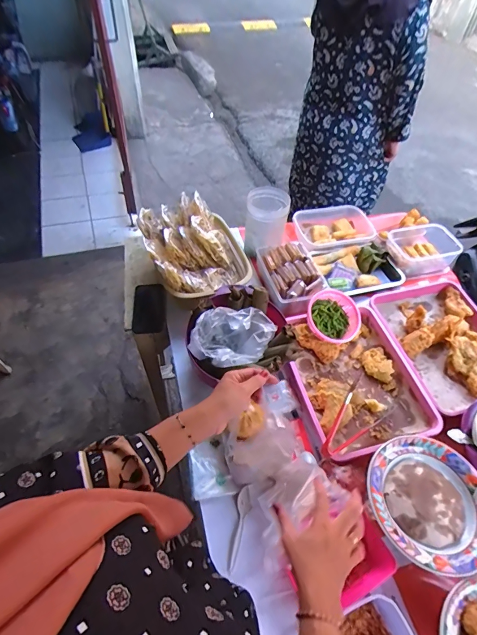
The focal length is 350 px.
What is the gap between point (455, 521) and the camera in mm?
612

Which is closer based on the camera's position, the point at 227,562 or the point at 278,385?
the point at 227,562

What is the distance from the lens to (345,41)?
116.0 cm

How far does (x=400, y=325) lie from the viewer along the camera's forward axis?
95.8 cm

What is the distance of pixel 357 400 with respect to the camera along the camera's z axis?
0.80 metres

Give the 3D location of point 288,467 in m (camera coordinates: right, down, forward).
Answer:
(0.096, 0.291, 0.679)

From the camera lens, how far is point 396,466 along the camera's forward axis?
26.42 inches

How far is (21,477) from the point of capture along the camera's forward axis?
1.225ft

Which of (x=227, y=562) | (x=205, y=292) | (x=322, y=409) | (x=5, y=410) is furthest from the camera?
(x=5, y=410)

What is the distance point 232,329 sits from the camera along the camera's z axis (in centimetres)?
79.7

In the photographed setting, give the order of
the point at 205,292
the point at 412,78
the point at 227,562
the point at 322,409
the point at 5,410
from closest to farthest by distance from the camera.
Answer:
the point at 227,562 → the point at 322,409 → the point at 205,292 → the point at 412,78 → the point at 5,410

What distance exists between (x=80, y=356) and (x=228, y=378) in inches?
58.25

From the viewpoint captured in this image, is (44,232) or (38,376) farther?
(44,232)

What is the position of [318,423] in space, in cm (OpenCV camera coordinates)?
(17.7, 23.3, 76.8)

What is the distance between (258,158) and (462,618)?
9.099 ft

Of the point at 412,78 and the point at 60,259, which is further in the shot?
the point at 60,259

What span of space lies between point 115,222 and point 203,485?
209.6 centimetres

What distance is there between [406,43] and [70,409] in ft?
6.10

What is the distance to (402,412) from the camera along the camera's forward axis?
80.6 centimetres

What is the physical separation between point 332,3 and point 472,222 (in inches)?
41.30

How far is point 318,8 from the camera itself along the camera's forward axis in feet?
3.82

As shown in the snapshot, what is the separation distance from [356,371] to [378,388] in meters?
0.06

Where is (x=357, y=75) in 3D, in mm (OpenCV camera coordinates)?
(409, -830, 1198)
